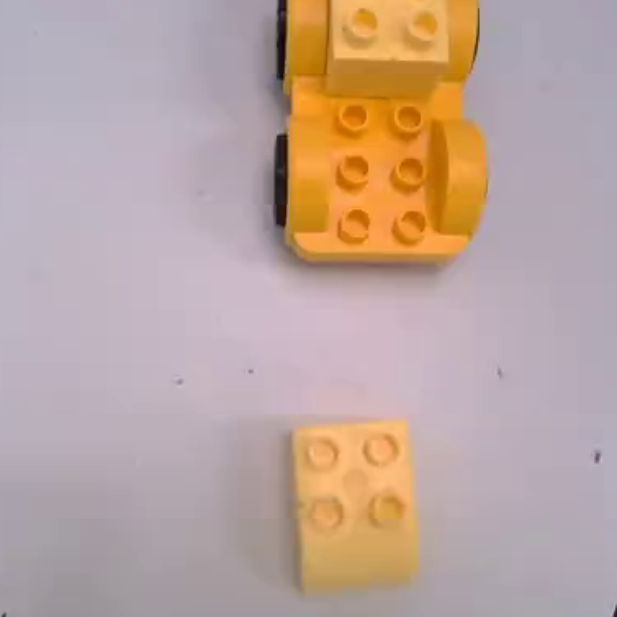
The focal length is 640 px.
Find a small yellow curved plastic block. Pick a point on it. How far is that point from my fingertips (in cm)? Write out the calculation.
Where the fingertips would meet: at (306, 599), depth ≈ 9.5 cm
Small yellow curved plastic block: at (355, 503), depth ≈ 17.2 cm
Forward = object depth − fingertip depth = 17.2 − 9.5 = 7.7 cm
Right of the fingertips ≈ 1.4 cm
Down from the fingertips ≈ 0.2 cm
Total distance = √(forward² + right² + down²) = √(7.7² + 1.4² + 0.2²) = 7.8 cm
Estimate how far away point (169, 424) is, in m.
0.19
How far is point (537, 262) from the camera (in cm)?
20.6
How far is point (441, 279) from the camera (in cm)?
20.3
